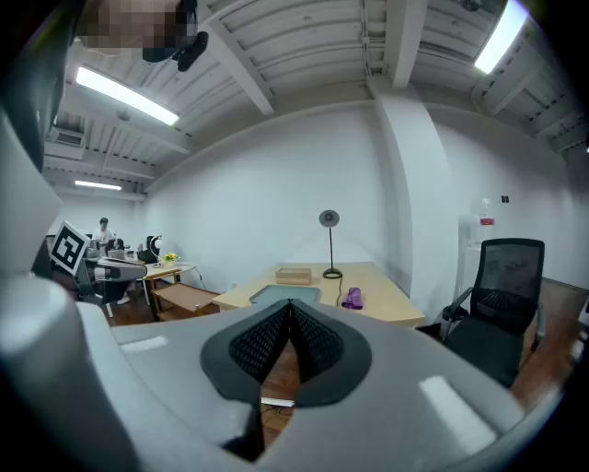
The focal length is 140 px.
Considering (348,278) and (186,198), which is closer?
(348,278)

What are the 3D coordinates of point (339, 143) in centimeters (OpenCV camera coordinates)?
(50.7, -100.4, 134.4)

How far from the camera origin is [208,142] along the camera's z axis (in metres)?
1.93

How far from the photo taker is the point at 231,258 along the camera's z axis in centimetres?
175.5

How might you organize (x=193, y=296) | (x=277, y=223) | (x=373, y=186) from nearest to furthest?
1. (x=193, y=296)
2. (x=373, y=186)
3. (x=277, y=223)

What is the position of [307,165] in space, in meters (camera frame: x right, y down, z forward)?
(0.158, -0.761, 1.453)

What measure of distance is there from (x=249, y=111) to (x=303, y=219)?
1808 mm

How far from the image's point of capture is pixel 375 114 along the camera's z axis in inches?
47.41

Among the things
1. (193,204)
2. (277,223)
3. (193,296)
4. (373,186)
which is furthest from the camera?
(193,204)

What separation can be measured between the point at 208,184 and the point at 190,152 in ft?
3.52

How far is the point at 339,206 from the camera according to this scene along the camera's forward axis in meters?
1.36

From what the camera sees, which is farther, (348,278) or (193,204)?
(193,204)

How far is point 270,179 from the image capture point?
1590 millimetres

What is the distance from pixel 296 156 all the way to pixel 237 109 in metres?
1.27

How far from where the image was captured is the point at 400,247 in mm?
1112

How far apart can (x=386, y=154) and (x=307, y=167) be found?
2.851 feet

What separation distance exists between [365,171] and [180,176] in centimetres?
317.8

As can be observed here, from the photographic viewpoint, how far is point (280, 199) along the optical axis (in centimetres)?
155.2

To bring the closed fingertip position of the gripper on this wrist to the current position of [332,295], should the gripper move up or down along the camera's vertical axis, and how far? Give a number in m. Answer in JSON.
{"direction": "down", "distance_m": 0.299}

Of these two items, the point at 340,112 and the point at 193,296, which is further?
the point at 340,112

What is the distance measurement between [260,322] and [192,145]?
3.30 meters

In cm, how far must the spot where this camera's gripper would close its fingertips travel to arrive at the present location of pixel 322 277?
97.2

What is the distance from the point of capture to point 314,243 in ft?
4.72

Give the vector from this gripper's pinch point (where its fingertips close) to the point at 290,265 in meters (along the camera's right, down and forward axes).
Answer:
(-0.029, 0.301, 1.370)

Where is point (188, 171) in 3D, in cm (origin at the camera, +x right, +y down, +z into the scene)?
(-199.6, -118.1, 211.7)

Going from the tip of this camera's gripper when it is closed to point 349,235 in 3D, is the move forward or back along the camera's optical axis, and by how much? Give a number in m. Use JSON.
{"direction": "forward", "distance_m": 1.225}

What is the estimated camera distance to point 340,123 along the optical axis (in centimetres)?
133.6
